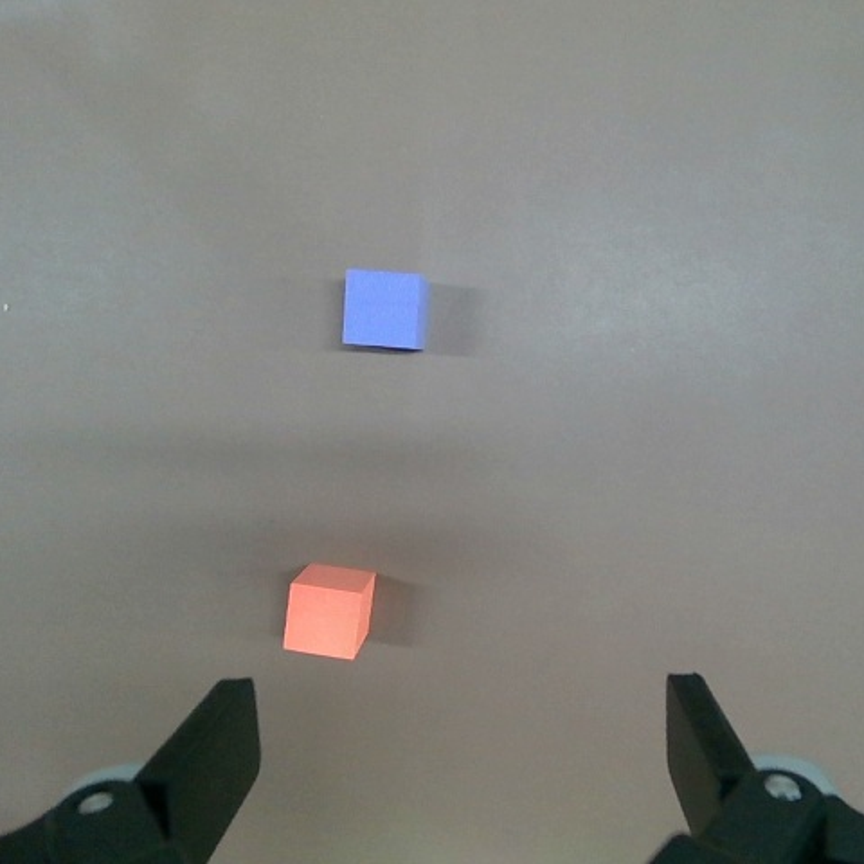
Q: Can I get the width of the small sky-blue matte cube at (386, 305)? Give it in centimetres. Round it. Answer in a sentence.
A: A grasp on the small sky-blue matte cube at (386, 305) requires a jaw opening of about 7 cm.
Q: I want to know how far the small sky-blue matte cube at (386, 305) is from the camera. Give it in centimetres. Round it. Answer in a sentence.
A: The distance between the lens and the small sky-blue matte cube at (386, 305) is 56 cm.
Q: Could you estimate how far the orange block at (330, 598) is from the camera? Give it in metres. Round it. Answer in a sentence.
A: The z-distance from the camera to the orange block at (330, 598) is 0.59 m.
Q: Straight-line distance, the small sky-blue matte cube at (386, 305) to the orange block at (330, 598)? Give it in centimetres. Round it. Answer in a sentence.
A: From the small sky-blue matte cube at (386, 305) to the orange block at (330, 598) it is 25 cm.
